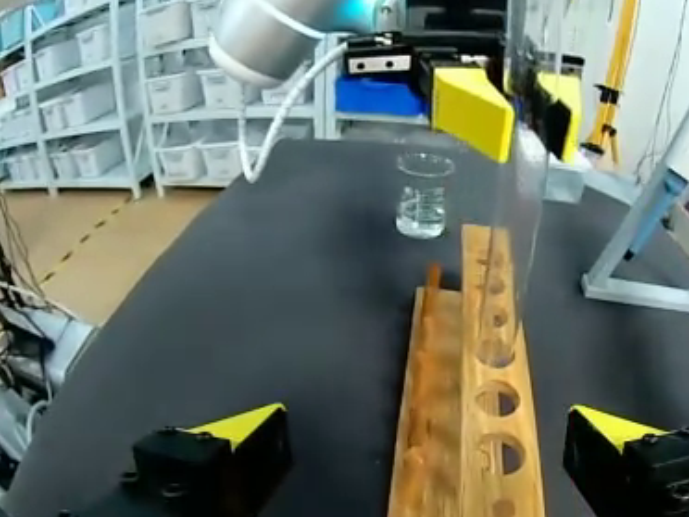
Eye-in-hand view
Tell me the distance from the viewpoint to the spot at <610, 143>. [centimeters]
162 cm.

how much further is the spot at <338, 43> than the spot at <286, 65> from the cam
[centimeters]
131 cm.

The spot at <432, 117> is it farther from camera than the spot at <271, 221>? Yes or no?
No.

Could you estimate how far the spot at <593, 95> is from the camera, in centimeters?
187 cm.

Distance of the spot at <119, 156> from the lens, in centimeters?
264 cm.

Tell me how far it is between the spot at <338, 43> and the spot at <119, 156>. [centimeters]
201 cm.

